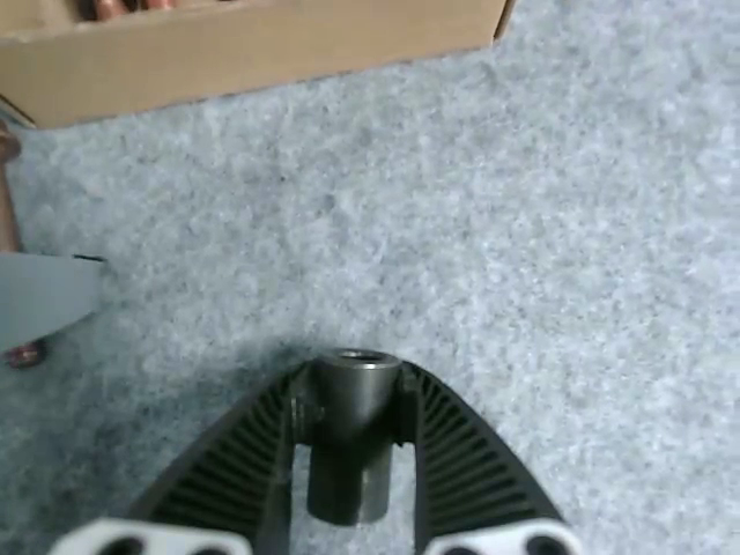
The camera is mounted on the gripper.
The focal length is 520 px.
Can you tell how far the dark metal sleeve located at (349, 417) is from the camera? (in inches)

Somewhere near 4.3 inches.

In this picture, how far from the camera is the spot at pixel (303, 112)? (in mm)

I'd estimate 161 millimetres.

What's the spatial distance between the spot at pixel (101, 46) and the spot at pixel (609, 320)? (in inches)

It comes to 6.0 inches.

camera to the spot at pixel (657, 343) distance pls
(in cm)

Close to 14.3 centimetres.

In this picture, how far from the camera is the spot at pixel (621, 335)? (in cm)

14.4 centimetres or so.

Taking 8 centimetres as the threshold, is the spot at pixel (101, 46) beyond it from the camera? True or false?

true

